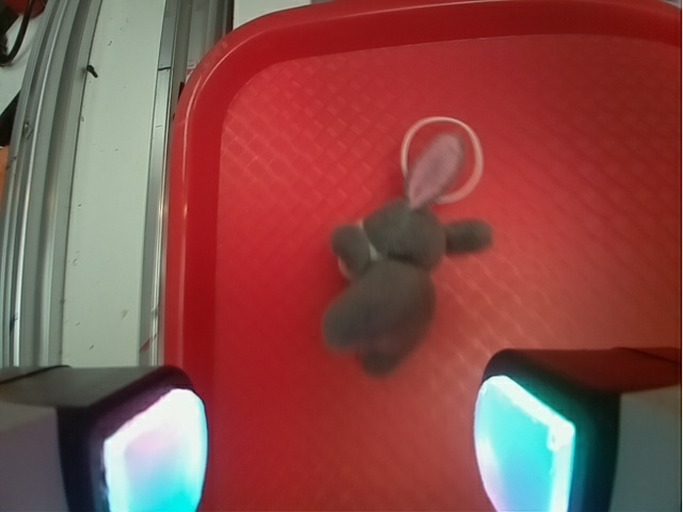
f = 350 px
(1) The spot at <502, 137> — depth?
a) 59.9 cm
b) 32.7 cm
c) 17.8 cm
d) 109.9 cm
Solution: c)
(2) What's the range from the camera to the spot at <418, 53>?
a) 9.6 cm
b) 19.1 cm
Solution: b)
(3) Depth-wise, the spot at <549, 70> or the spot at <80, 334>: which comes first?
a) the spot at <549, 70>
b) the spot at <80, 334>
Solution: a)
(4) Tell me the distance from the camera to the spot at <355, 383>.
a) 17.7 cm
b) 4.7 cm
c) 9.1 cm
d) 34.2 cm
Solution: a)
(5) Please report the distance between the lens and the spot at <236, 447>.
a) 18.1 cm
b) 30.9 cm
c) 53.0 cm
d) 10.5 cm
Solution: a)
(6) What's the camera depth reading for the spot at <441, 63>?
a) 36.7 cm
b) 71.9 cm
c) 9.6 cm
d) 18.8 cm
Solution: d)
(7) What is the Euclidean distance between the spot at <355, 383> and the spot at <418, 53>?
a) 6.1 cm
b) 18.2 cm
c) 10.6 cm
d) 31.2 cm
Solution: b)
